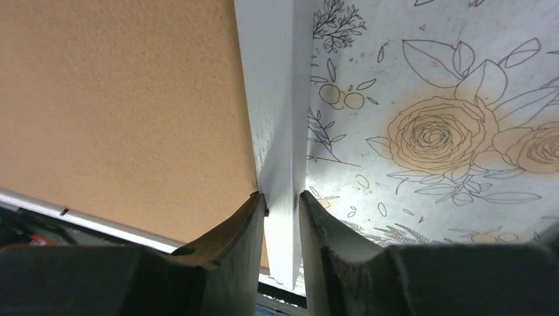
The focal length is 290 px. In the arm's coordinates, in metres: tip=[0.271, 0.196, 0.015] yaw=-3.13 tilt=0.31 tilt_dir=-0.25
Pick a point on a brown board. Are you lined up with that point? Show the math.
Brown board: at (126, 148)
Going straight down, the gripper lands at: (280, 196)
Offset right in the image ≈ -0.102 m
Offset up in the image ≈ 0.001 m
Image right, in the arm's axes = (cos(yaw), sin(yaw)) = (cos(-3.13), sin(-3.13)) = (-1.000, -0.012)
Image up, in the arm's axes = (-sin(yaw), cos(yaw)) = (0.012, -1.000)
Move = offset right * image right + offset up * image up = -0.102 * (-1.000, -0.012) + 0.001 * (0.012, -1.000) = (0.102, 0.000) m
Goal = tip + move = (0.271, 0.196) + (0.102, 0.000) = (0.373, 0.196) m
Distance to move = sqrt(0.102^2 + 0.000^2) = 0.102 m
Lined up (within 0.02 m)? 0.102 >= 0.02, so no
